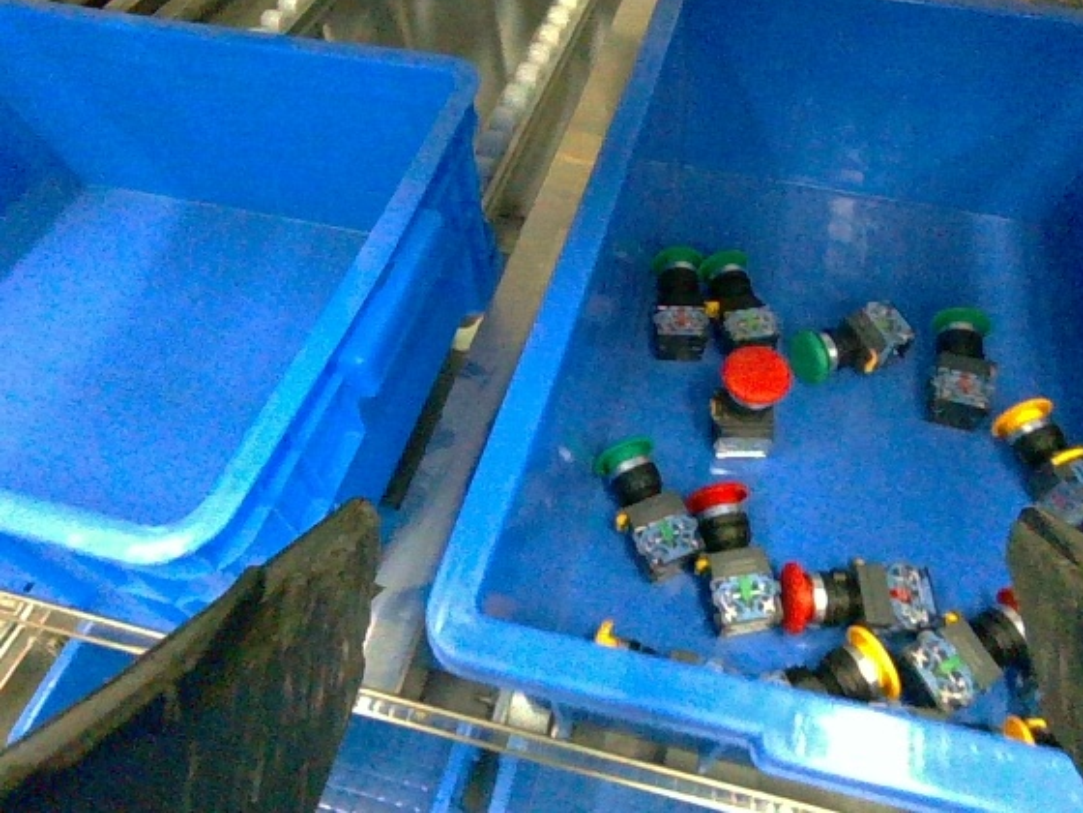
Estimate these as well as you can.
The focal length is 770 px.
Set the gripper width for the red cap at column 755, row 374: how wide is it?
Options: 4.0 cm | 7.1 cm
4.0 cm
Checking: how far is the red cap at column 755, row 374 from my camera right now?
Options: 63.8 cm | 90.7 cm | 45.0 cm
45.0 cm
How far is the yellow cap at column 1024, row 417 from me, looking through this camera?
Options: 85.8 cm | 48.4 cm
48.4 cm
